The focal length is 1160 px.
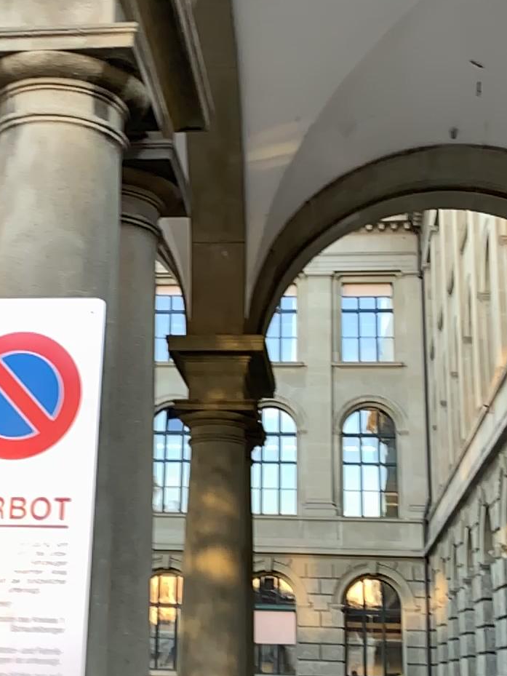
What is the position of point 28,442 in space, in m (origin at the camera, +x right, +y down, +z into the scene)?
(-0.53, 0.24, 2.70)

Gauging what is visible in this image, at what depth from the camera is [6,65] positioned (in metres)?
3.02

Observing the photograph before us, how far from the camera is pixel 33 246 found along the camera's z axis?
115 inches

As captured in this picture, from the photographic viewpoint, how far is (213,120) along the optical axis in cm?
406

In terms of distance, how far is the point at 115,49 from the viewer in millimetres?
3040

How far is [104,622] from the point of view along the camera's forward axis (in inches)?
129

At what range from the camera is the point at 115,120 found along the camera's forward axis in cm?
311

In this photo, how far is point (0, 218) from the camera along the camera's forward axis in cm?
294

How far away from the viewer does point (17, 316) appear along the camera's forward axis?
9.18ft

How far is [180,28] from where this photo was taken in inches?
152
